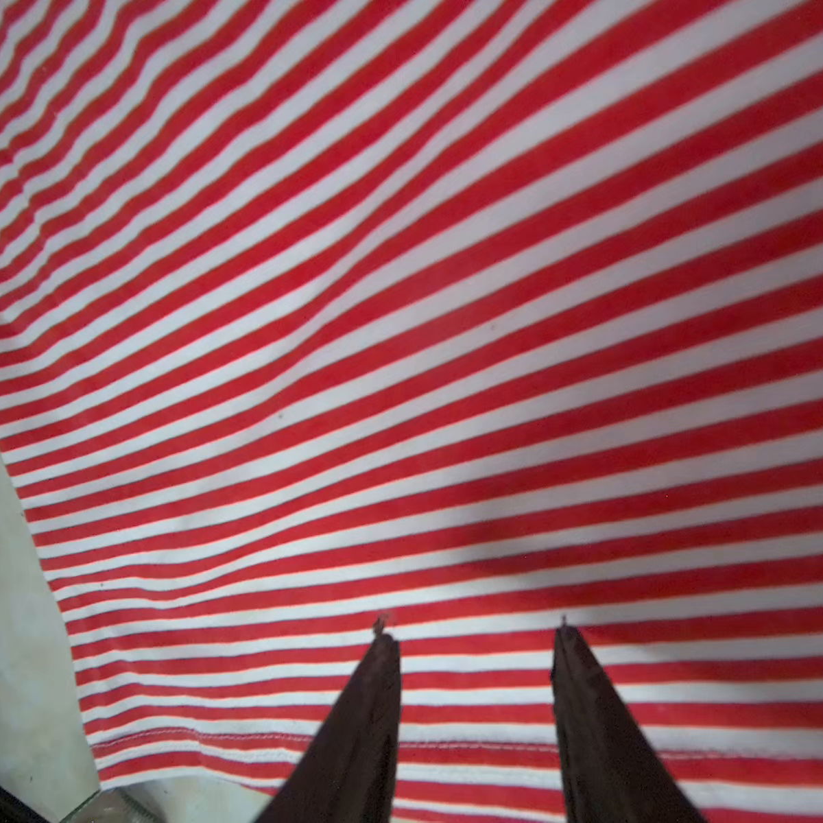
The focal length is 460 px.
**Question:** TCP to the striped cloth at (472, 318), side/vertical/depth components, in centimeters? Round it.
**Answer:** 0 centimetres right, 5 centimetres up, 4 centimetres forward.

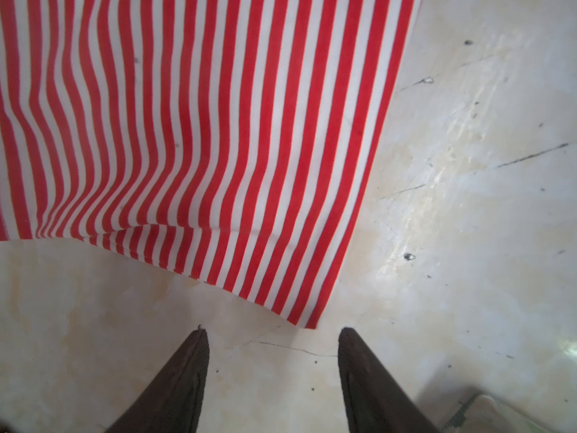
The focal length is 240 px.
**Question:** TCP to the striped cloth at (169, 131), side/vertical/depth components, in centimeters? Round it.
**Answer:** 5 centimetres left, 7 centimetres up, 7 centimetres forward.

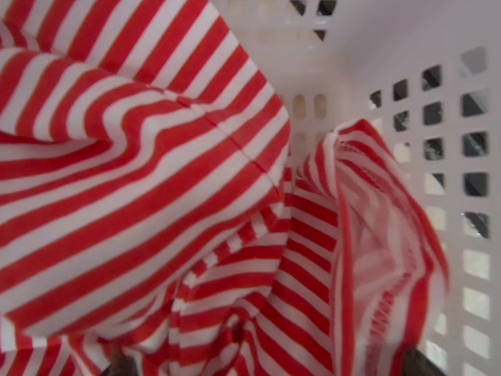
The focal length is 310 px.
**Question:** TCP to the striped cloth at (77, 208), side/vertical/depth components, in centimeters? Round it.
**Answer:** 6 centimetres left, 4 centimetres up, 3 centimetres forward.

